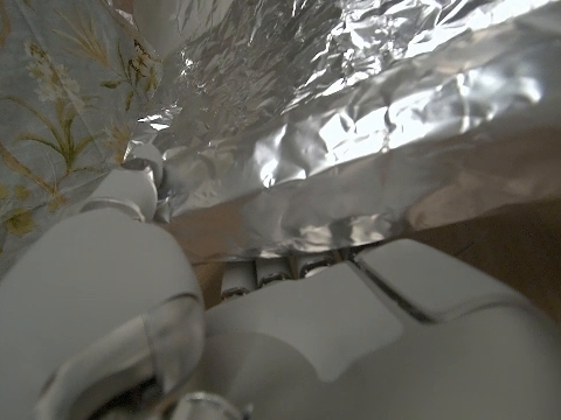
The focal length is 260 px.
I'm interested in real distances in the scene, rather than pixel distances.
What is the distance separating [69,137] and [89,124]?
0.147 ft

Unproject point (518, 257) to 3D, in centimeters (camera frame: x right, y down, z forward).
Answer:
(15.0, 2.8, 19.3)

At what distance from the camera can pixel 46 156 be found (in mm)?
324

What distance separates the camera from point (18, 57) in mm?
315

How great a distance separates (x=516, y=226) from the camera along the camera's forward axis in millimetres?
219

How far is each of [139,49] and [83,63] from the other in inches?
6.47

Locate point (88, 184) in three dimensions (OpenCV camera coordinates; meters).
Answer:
(-0.306, -0.037, 0.371)

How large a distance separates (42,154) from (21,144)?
0.025 m

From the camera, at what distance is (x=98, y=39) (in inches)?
17.68

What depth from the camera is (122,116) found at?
17.96 inches

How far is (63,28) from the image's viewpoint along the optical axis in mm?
389

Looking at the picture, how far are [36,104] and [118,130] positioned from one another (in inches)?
5.01

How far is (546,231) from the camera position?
20.4 centimetres

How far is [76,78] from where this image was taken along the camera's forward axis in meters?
0.389

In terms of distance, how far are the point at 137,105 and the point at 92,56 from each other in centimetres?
10.1

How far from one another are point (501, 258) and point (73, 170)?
1.622 ft

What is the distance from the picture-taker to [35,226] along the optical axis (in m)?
0.299

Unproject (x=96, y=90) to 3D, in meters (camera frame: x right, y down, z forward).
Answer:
(-0.326, -0.195, 0.419)

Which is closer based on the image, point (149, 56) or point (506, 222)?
point (506, 222)
